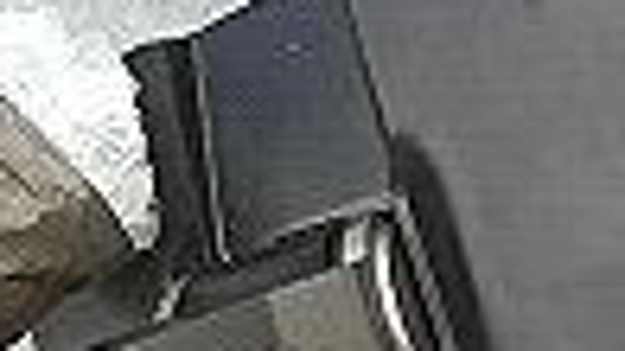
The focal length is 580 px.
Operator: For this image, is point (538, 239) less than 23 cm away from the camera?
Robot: nope
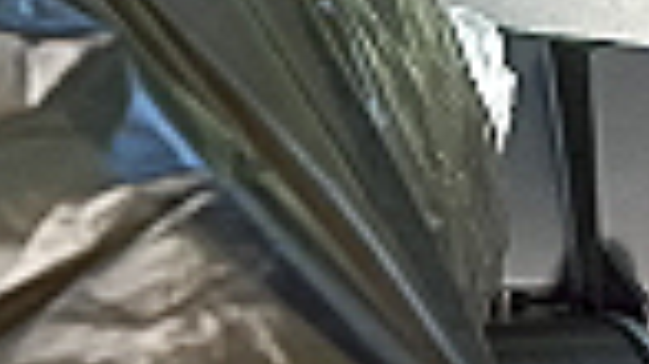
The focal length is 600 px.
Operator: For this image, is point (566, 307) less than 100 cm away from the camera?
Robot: yep
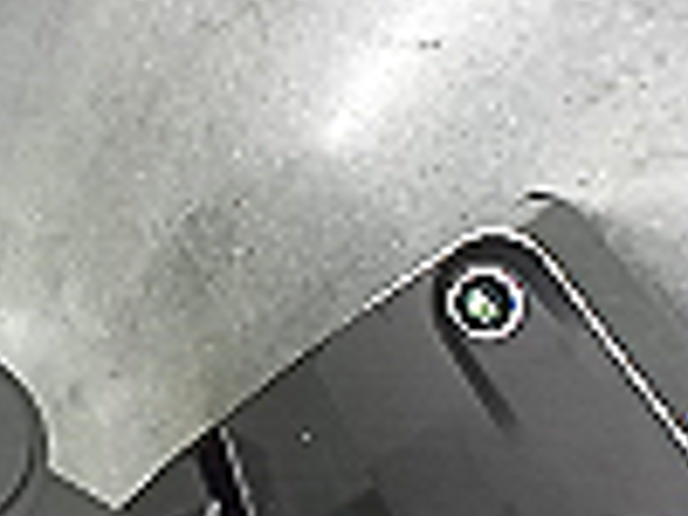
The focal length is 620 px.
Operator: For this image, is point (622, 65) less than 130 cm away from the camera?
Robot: yep
